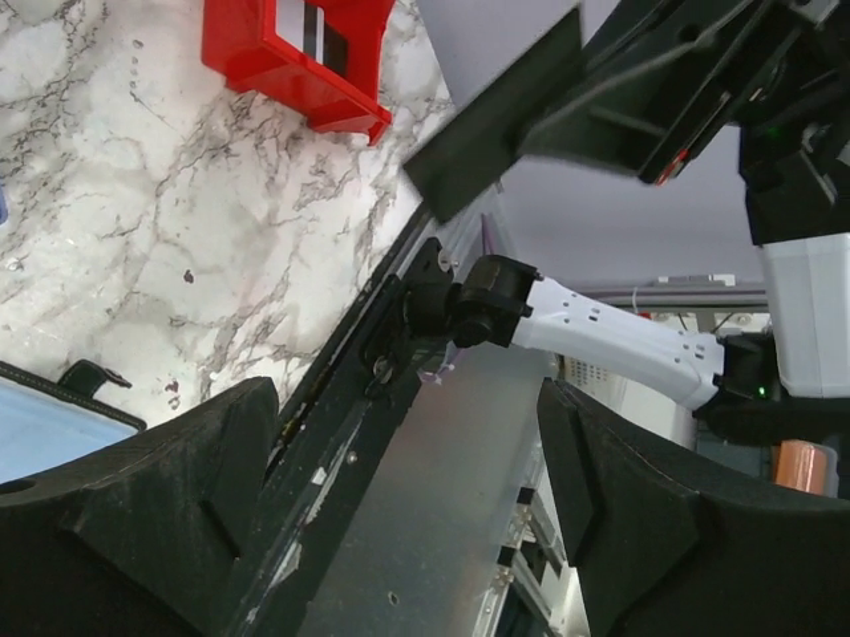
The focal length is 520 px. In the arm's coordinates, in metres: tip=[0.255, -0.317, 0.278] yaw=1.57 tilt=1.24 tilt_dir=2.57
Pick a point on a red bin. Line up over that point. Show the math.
Red bin: at (296, 56)
Going straight down, the gripper lands at: (24, 370)
Error right in the picture ≈ 0.120 m
Error up in the picture ≈ 0.212 m
Picture right, in the arm's axes = (cos(yaw), sin(yaw)) = (cos(1.57), sin(1.57)) = (0.001, 1.000)
Picture up, in the arm's axes = (-sin(yaw), cos(yaw)) = (-1.000, 0.001)
Move = error right × picture right + error up × picture up = 0.120 × (0.001, 1.000) + 0.212 × (-1.000, 0.001) = (-0.212, 0.120) m
New position = tip + move = (0.255, -0.317) + (-0.212, 0.120) = (0.043, -0.197) m
Length of the move = √((-0.212)² + 0.120²) = 0.244 m
Lined up to begin with (within 0.02 m)? 0.244 ≥ 0.02, so no
